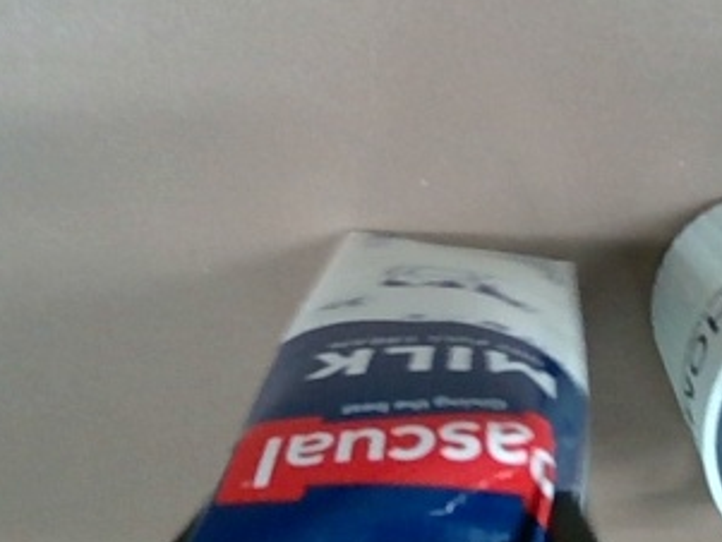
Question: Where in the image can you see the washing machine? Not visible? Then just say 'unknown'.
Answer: unknown

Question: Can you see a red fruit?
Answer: no

Question: Range to the point at (464, 293), in cm? Tell me briefly.
Answer: I'd estimate 22.0 cm.

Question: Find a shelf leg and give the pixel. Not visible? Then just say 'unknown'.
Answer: unknown

Question: Give a pixel on the milk, and its distance along the optical axis in cm. Not visible? Then just say 'unknown'.
Answer: (399, 476), 13.9 cm

